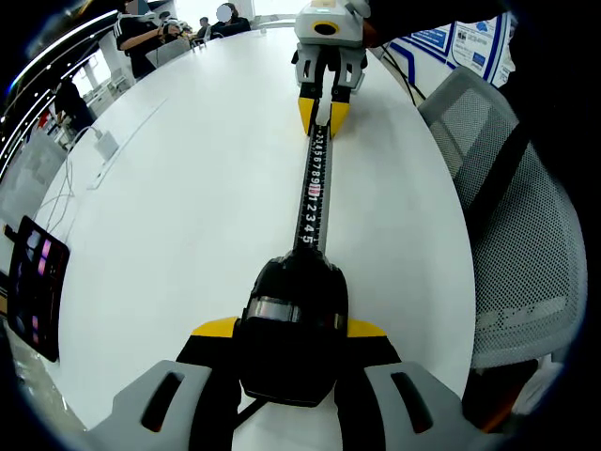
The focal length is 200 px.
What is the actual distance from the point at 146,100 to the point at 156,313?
24.65 inches

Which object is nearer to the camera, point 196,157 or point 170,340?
point 170,340

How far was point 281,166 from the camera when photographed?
8.50 inches

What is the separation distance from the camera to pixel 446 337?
0.130 metres

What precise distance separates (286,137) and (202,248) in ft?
0.558

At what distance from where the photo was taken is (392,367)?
55 millimetres

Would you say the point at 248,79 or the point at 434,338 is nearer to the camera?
the point at 434,338

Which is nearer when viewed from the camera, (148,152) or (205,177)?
(205,177)

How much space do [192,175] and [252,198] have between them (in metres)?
0.092

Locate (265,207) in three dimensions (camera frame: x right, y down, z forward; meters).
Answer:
(-0.029, -0.020, 0.193)

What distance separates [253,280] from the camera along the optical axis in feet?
0.534

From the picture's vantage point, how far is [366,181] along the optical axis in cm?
20.6

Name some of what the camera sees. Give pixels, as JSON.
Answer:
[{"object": "grey mesh chair", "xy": [527, 244]}, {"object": "case", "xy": [293, 315]}]

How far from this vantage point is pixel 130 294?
150 millimetres

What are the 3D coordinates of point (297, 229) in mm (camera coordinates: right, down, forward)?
(3, 2, 177)

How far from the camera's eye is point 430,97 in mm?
252

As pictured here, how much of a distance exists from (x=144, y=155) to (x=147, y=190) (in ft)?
0.324

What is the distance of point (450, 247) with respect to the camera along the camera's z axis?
17.0cm
